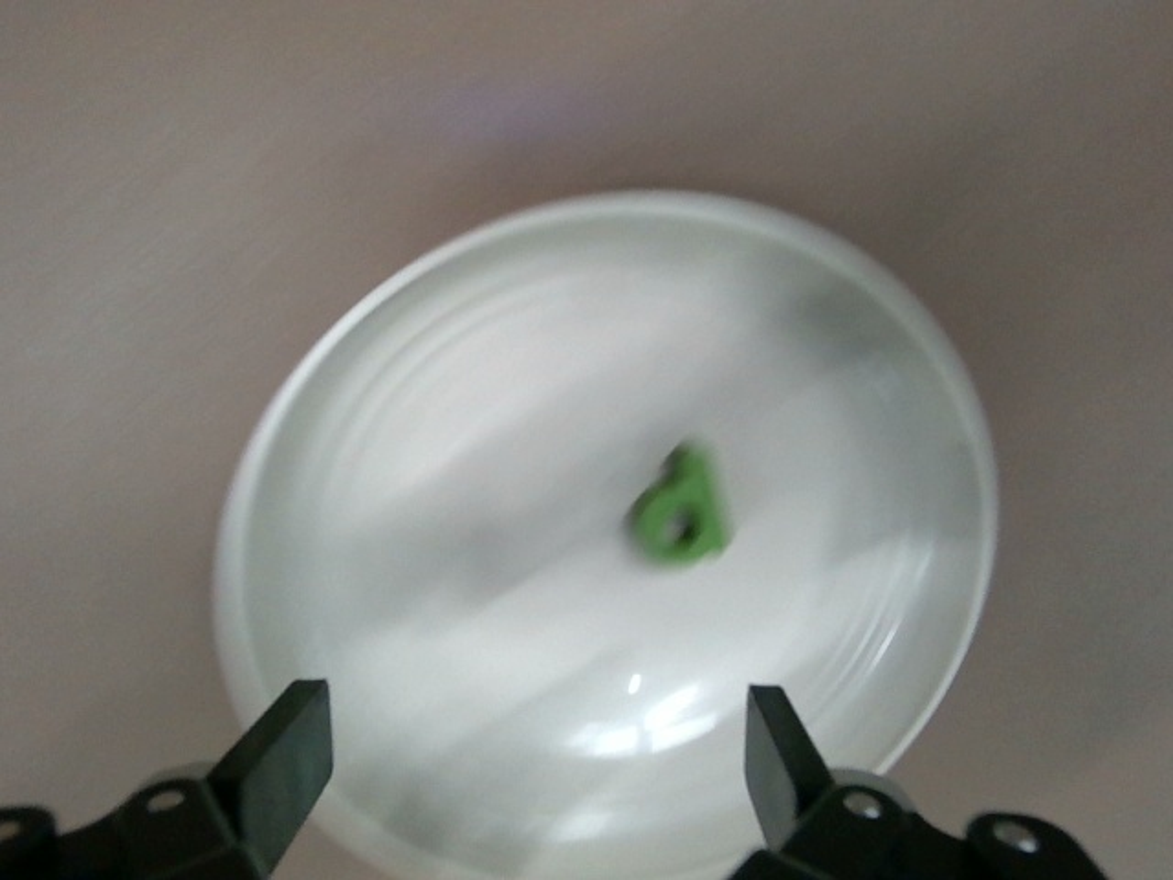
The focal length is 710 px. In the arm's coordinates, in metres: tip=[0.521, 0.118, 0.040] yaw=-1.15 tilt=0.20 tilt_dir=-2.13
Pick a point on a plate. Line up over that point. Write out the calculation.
Plate: pixel (437, 550)
Spot straight below the gripper: (536, 614)
Gap right in the image ≈ -0.026 m
Gap up in the image ≈ 0.022 m
Image right, in the arm's axes = (cos(yaw), sin(yaw)) = (cos(-1.15), sin(-1.15)) = (0.408, -0.913)
Image up, in the arm's axes = (-sin(yaw), cos(yaw)) = (0.913, 0.408)
Move = gap right · image right + gap up · image up = -0.026 · (0.408, -0.913) + 0.022 · (0.913, 0.408) = (0.009, 0.033) m
Target = tip + move = (0.521, 0.118) + (0.009, 0.033) = (0.530, 0.151) m
Distance to move = √(0.009² + 0.033²) = 0.034 m
Already lined up (within 0.02 m)? 0.034 ≥ 0.02, so no
